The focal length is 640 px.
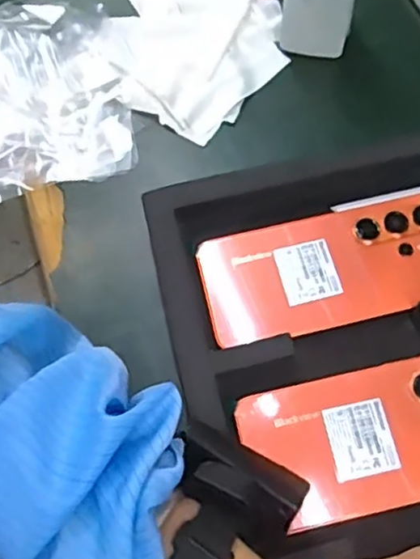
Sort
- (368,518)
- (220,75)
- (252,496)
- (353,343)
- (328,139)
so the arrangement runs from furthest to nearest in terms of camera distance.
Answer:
(220,75)
(328,139)
(353,343)
(368,518)
(252,496)

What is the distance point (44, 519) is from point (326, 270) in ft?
0.752

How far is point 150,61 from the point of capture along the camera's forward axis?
511mm

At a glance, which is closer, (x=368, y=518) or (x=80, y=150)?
(x=368, y=518)

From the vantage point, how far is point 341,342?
39.7cm

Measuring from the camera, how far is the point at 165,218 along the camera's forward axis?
429 millimetres

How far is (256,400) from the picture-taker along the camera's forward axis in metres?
0.384

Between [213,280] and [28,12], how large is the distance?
0.278 meters

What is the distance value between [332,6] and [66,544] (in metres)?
0.404

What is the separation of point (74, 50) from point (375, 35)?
9.63 inches

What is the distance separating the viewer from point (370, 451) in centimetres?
36.9

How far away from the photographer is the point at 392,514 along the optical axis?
1.166 feet

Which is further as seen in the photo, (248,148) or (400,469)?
(248,148)

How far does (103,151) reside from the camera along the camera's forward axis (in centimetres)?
48.8

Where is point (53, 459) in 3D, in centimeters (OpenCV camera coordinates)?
(-6.6, 7.6, 27.9)

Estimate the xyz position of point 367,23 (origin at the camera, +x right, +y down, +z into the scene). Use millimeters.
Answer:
(131, -212, 518)

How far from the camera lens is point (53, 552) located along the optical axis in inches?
10.84

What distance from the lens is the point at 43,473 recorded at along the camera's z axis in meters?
0.274

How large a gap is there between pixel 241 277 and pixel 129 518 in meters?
0.189

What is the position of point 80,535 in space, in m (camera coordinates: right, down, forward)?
(-0.053, 0.106, 0.275)

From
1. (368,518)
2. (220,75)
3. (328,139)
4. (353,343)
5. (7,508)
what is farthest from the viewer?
(220,75)

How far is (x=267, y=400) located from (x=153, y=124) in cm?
23.7
